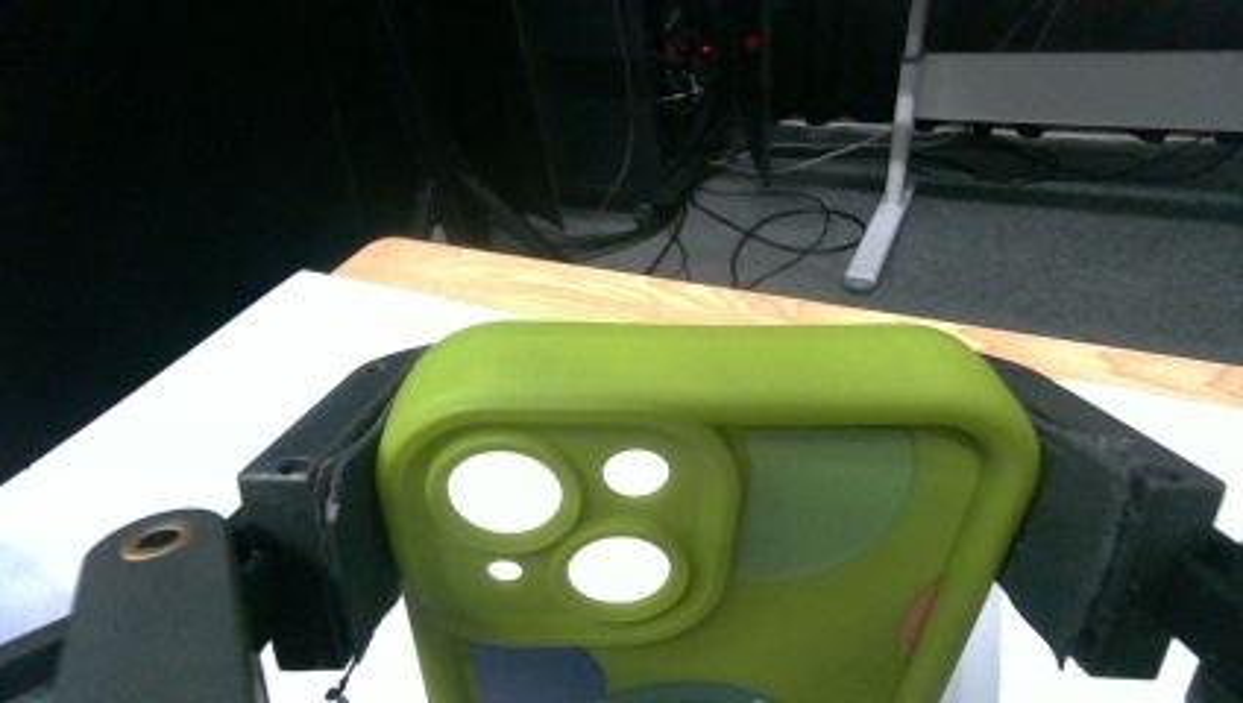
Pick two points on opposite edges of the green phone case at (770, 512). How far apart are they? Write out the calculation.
Real size ≈ 7.3 cm
Edges: (385, 512), (1021, 512)
Apparent size = 1021 - 385 = 636 px
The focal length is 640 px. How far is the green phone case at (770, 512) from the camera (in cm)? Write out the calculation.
Distance = focal length × real size / apparent size = 640 × 7.3 / 636 = 7.3 cm
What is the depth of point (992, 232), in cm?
154.3
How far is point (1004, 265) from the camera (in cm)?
145.0
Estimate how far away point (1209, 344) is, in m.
1.191
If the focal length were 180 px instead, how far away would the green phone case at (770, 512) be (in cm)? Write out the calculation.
Distance = focal length × real size / apparent size = 180 × 7.3 / 636 = 2.1 cm
